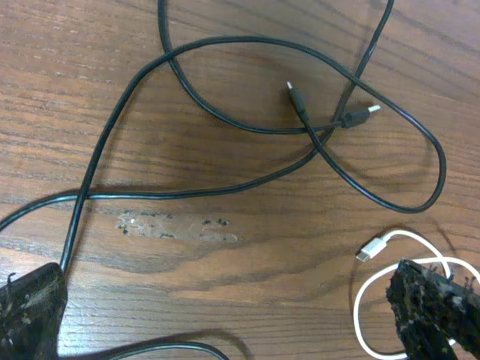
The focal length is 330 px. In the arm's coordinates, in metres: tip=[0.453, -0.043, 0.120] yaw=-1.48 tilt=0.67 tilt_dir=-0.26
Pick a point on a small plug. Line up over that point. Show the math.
Small plug: pixel (355, 118)
Spot straight below the gripper: (171, 266)
Error right in the picture ≈ 0.140 m
Error up in the picture ≈ 0.114 m
Picture right, in the arm's axes = (cos(yaw), sin(yaw)) = (cos(-1.48), sin(-1.48)) = (0.091, -0.996)
Picture up, in the arm's axes = (-sin(yaw), cos(yaw)) = (0.996, 0.091)
Move = error right × picture right + error up × picture up = 0.140 × (0.091, -0.996) + 0.114 × (0.996, 0.091) = (0.126, -0.129) m
Goal = tip + move = (0.453, -0.043) + (0.126, -0.129) = (0.579, -0.172) m
Distance to move = √(0.126² + (-0.129)²) = 0.180 m
Lined up already (within 0.02 m)? 0.180 ≥ 0.02, so no
